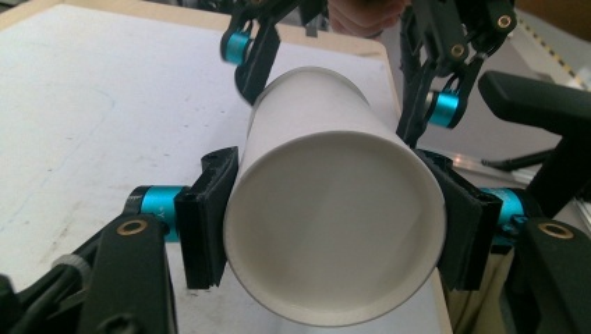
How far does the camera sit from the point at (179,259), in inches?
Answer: about 8.0 inches
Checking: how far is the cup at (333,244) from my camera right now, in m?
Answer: about 0.080 meters
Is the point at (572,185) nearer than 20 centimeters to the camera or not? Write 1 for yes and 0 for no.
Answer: 0
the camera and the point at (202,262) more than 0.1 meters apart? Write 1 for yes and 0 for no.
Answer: 0
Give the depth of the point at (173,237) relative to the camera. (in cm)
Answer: about 7.9 centimeters
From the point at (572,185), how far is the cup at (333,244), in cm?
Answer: about 44.3 centimeters
